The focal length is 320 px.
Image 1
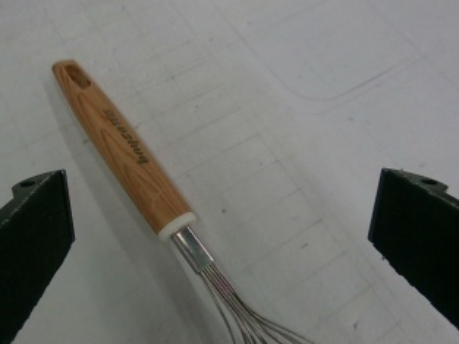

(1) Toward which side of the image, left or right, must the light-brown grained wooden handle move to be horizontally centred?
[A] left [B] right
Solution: [B] right
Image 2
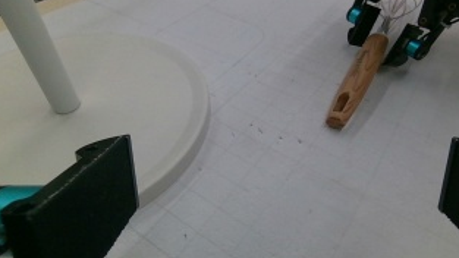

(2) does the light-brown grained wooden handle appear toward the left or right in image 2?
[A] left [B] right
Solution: [B] right
